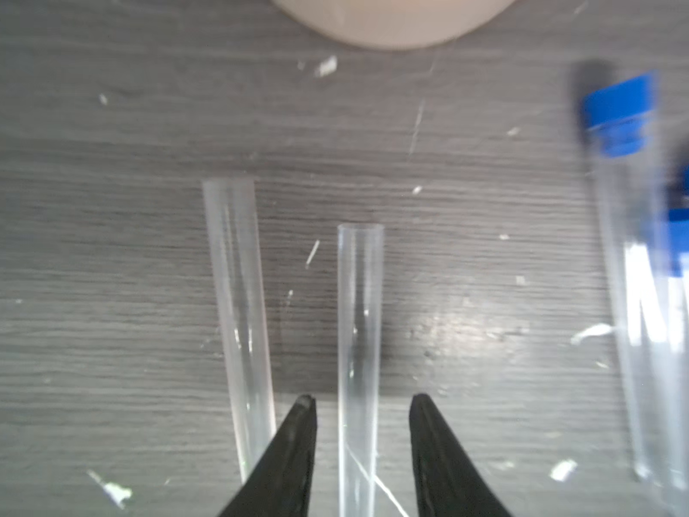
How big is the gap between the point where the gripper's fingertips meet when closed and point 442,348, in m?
0.04

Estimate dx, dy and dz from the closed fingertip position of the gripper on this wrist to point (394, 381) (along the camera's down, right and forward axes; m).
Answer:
(-0.003, 0.016, 0.019)

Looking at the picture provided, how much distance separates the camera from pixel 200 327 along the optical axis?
11.1 centimetres

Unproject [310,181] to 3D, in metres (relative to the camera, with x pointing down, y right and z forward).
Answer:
(-0.025, -0.011, 0.099)

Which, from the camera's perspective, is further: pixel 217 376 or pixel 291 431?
pixel 217 376

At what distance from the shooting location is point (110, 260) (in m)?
0.10

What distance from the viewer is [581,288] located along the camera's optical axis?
10.7 cm

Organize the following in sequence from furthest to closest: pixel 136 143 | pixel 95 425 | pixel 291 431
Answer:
1. pixel 95 425
2. pixel 136 143
3. pixel 291 431

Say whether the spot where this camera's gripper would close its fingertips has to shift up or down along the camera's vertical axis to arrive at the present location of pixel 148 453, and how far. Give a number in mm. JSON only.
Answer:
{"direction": "down", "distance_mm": 26}

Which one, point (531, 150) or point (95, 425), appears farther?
point (95, 425)

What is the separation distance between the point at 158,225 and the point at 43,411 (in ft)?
0.28

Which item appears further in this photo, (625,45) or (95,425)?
(95,425)

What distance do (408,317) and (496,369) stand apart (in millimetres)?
42

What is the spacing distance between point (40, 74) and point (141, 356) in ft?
0.31

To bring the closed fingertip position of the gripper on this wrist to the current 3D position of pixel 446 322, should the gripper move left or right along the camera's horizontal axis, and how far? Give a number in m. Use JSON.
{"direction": "right", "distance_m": 0.036}

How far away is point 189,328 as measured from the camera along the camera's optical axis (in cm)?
11.1

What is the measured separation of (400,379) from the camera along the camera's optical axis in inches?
4.52

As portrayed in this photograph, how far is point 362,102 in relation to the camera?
9.4 centimetres

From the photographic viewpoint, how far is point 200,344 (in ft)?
0.37

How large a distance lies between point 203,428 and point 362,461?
0.218 feet

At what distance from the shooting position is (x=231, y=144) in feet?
0.32

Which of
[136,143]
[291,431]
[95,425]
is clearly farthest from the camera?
[95,425]

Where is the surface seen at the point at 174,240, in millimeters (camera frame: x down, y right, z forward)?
(-6, -59, 104)

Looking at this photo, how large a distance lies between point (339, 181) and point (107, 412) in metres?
0.12

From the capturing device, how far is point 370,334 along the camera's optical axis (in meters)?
0.11

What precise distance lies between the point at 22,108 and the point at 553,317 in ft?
0.64

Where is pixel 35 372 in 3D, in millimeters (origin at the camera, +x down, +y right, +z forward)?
(40, -117, 115)
